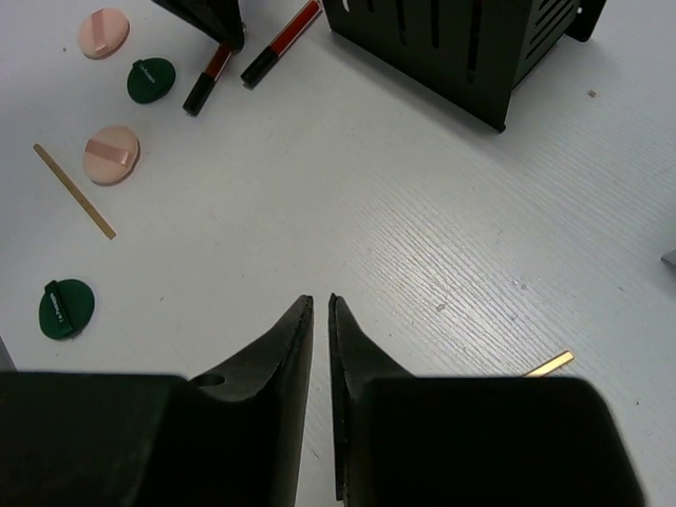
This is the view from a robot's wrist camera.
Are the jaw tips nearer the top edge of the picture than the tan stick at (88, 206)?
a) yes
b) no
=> b
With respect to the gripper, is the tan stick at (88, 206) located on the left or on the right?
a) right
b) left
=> b
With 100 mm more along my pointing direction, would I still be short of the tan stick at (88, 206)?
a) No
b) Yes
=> b
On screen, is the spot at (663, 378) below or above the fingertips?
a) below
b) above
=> a
